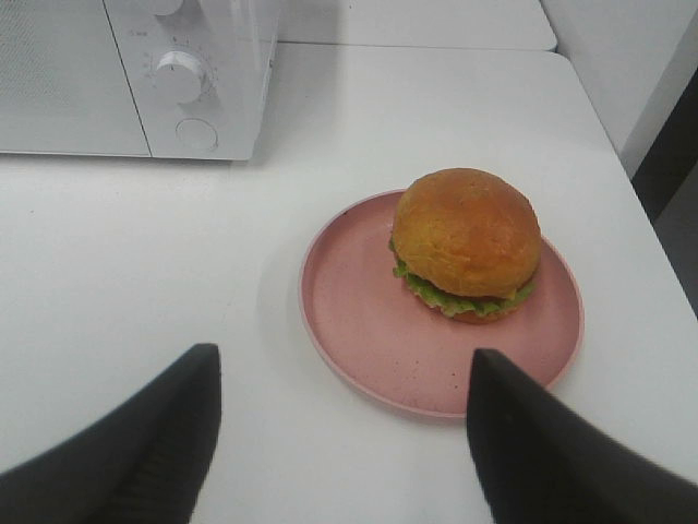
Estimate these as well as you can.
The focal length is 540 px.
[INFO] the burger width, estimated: 10.0 cm.
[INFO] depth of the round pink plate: 40.5 cm.
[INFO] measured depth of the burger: 35.3 cm.
